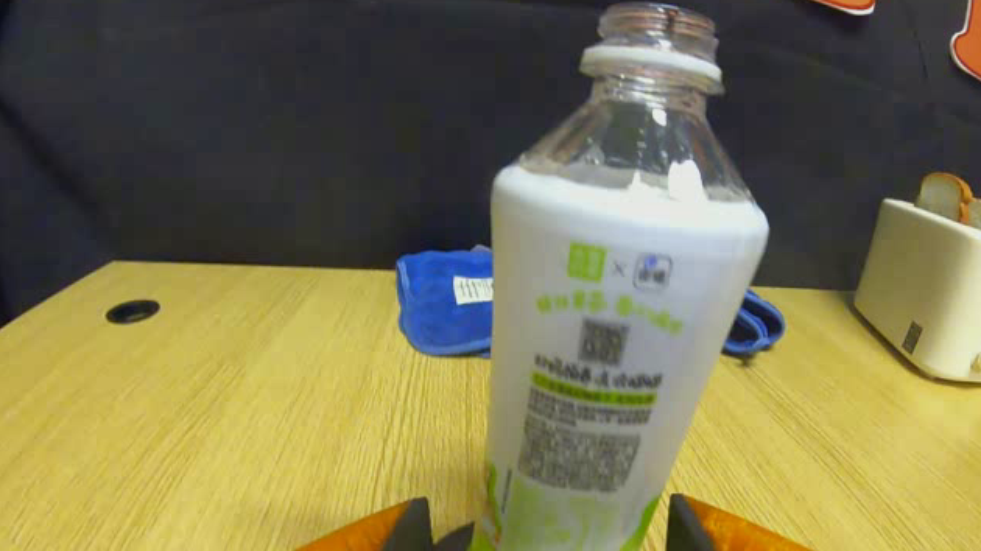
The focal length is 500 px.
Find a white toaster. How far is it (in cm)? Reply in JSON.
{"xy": [950, 276], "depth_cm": 34.8}
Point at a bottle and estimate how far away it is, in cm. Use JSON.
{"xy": [625, 214], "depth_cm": 8.0}
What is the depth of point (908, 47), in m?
0.38
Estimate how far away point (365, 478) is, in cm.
22.7
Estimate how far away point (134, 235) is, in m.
0.44
